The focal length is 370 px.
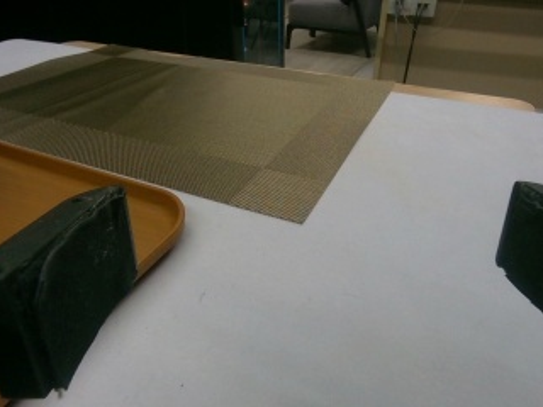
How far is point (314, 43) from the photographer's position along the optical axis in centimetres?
361.1

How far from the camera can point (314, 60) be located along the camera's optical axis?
3207 millimetres

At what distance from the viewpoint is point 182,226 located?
20.3 cm

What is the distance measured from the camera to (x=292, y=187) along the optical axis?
0.256 m

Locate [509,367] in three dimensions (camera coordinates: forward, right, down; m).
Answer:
(0.141, 0.095, 0.065)

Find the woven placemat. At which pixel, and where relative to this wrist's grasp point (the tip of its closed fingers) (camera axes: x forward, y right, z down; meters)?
(184,109), offset (0.268, -0.103, -0.102)

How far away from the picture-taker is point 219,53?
1.584m

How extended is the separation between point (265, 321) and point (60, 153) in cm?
23.7

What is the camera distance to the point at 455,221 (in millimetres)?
219

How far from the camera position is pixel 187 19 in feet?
4.686

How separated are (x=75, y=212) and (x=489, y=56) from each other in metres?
1.572

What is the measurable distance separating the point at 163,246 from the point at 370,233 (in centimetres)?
11.5

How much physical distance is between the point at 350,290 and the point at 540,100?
1.515 metres

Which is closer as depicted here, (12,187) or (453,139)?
(12,187)

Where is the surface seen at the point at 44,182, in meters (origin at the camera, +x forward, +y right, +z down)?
(0.261, -0.156, -0.015)

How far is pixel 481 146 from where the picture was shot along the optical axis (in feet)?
0.986

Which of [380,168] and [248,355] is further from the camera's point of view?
[380,168]

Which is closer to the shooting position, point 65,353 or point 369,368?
point 65,353
